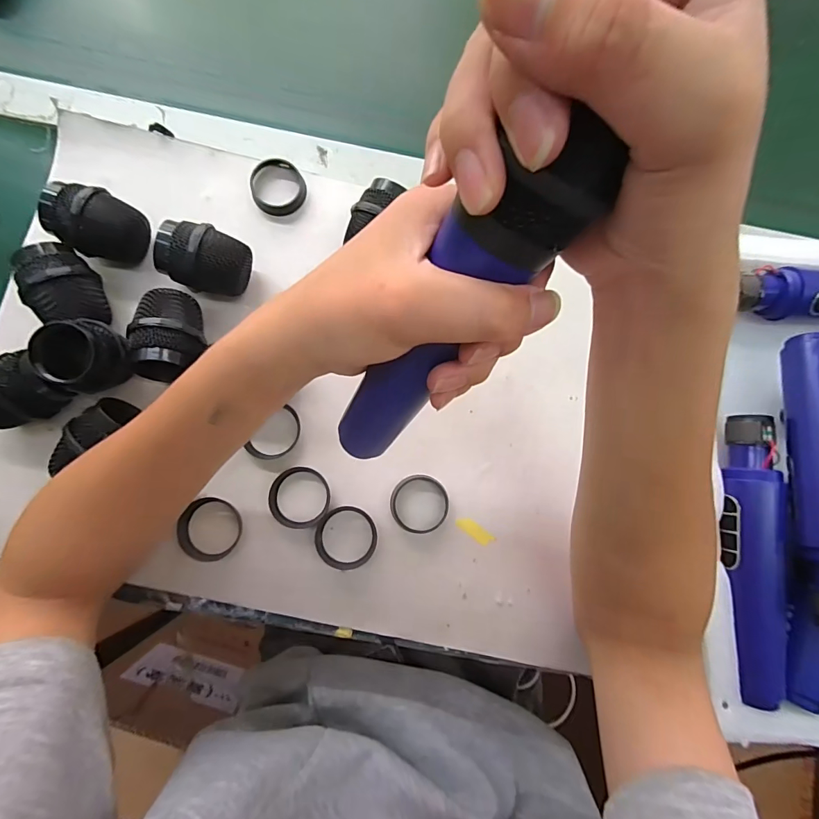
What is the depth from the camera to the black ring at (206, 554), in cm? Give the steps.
Edge pixels: (176, 529), (242, 529)
Real size across the view ≈ 4.8 cm
Size in pixels = 242 - 176 = 66 px
Focal length ≈ 430 px
Depth = focal length * real size / size in pixels = 430 * 4.8 / 66 = 31.3 cm
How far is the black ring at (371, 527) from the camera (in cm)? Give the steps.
Edge pixels: (345, 505), (345, 571)
Real size across the view ≈ 4.9 cm
Size in pixels = 571 - 505 = 66 px
Depth = focal length * real size / size in pixels = 430 * 4.9 / 66 = 31.9 cm
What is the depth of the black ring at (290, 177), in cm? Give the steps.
Edge pixels: (278, 158), (278, 217)
Real size across the view ≈ 4.8 cm
Size in pixels = 217 - 158 = 59 px
Depth = focal length * real size / size in pixels = 430 * 4.8 / 59 = 35.0 cm
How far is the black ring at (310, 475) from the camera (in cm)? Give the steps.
Edge pixels: (268, 497), (331, 497)
Real size across the view ≈ 4.7 cm
Size in pixels = 331 - 268 = 63 px
Depth = focal length * real size / size in pixels = 430 * 4.7 / 63 = 32.1 cm
